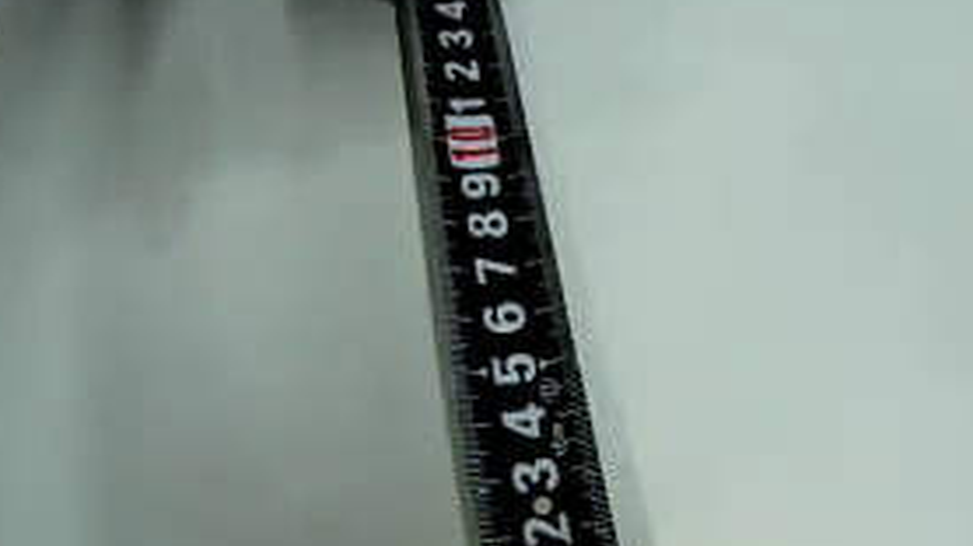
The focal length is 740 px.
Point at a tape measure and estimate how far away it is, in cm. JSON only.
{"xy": [537, 498], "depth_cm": 11.2}
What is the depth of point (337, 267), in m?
0.152
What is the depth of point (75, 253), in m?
0.160
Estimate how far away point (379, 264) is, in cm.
15.2
